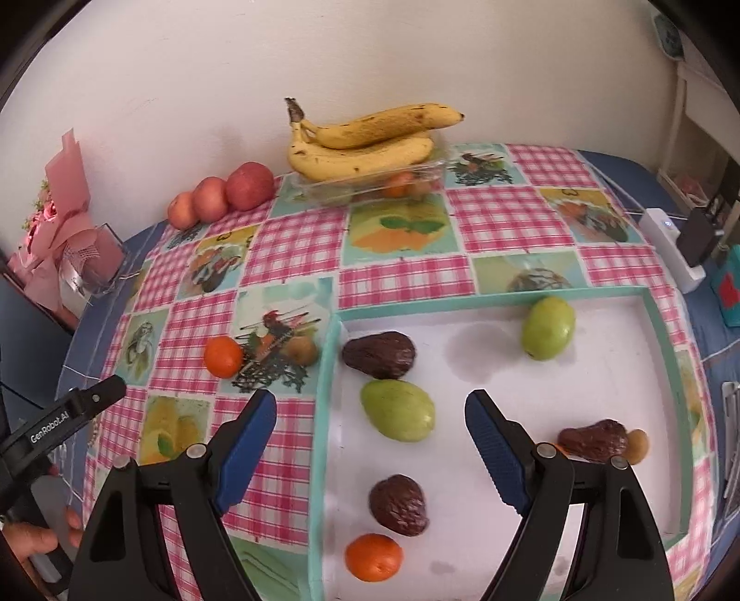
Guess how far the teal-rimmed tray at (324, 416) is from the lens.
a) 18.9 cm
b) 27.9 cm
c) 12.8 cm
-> a
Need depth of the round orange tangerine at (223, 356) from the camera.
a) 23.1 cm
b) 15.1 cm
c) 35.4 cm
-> a
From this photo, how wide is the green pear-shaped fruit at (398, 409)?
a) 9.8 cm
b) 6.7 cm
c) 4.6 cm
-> c
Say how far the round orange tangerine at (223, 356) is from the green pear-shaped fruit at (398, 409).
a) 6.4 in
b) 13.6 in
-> a
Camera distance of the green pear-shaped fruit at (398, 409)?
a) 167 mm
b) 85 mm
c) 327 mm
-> a
